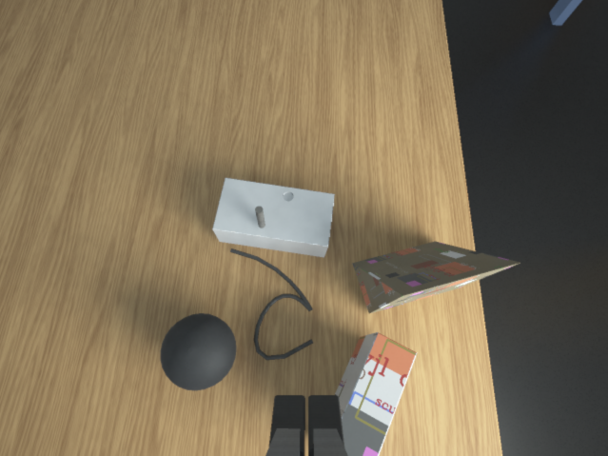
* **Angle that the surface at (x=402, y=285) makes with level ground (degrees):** 64
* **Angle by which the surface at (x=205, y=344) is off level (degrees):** 23
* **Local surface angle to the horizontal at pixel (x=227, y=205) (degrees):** 0
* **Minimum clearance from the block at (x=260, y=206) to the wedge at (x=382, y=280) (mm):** 32
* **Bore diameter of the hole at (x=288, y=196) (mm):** 11
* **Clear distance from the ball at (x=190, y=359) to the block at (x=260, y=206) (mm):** 82
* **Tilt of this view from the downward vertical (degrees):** 20
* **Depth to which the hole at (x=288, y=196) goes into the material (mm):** 3
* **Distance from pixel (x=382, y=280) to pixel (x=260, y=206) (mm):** 129
